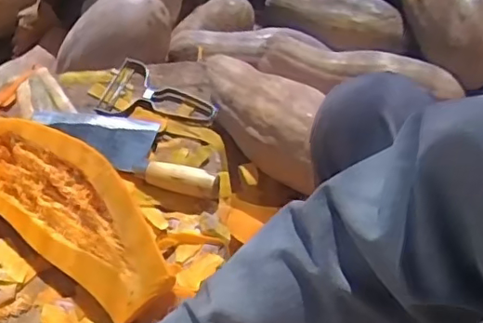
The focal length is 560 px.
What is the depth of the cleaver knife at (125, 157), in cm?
66.9
